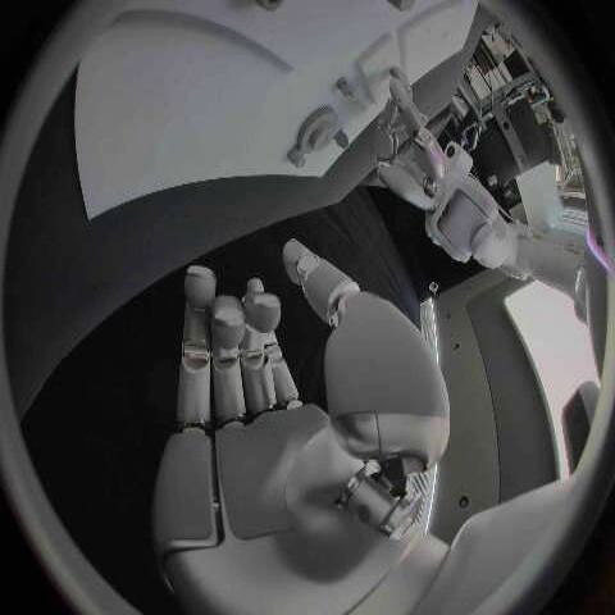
Q: Compare the point at x=367, y=160 with the black table at pixel x=167, y=256: which one is closer to the camera? Return JSON.
A: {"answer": "black table at pixel x=167, y=256"}
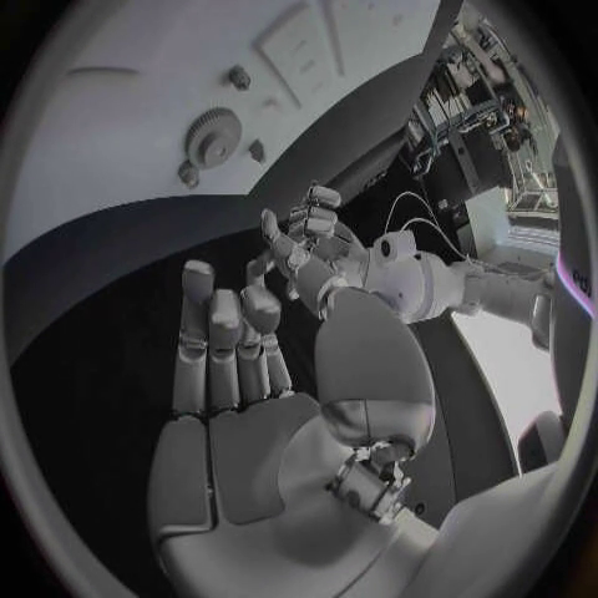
Q: Compare the point at x=158, y=223 with the gear at pixel x=213, y=136: which one is closer to the camera? Return JSON.
A: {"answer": "gear at pixel x=213, y=136"}
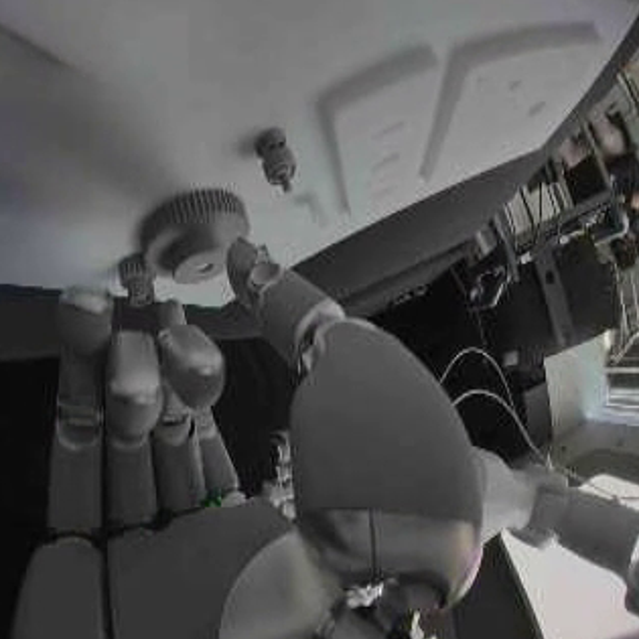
Q: Compare the point at x=390, y=149 with the small peg at pixel x=276, y=161: which one is closer to the camera? Return JSON.
A: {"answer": "small peg at pixel x=276, y=161"}
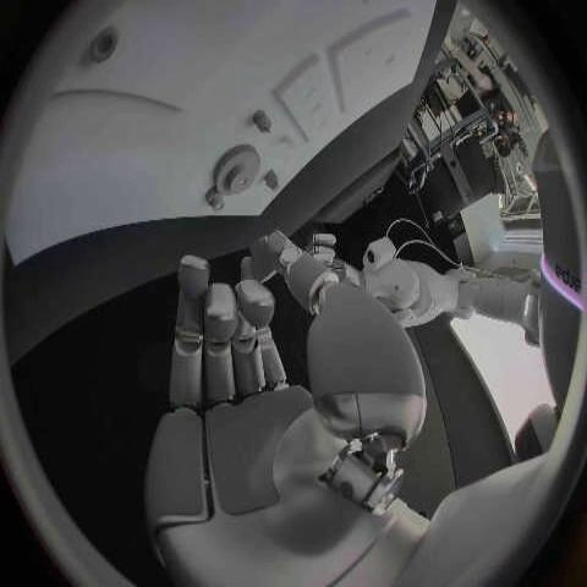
Q: Compare the point at x=263, y=136 with the point at x=223, y=206: which one is closer to the camera? Return JSON.
A: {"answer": "point at x=263, y=136"}
